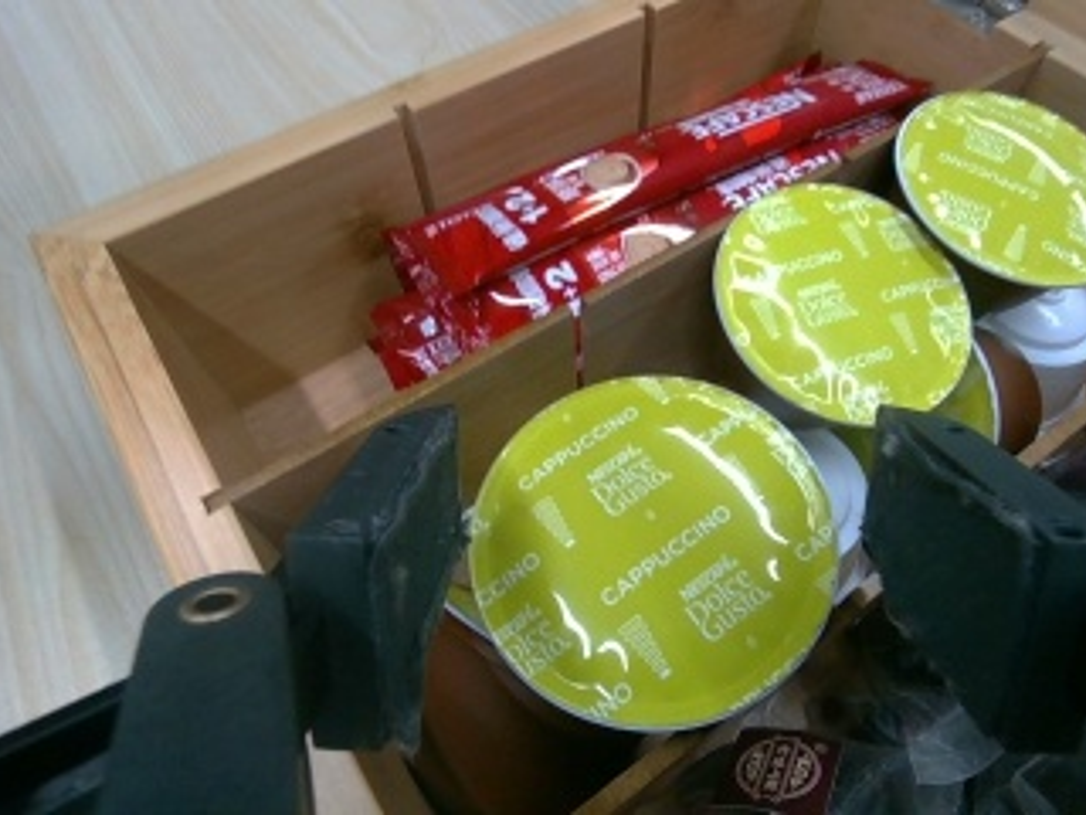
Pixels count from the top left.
Query: Quick one: is the lid near 653,534 under 7 cm wide?
Result: Yes
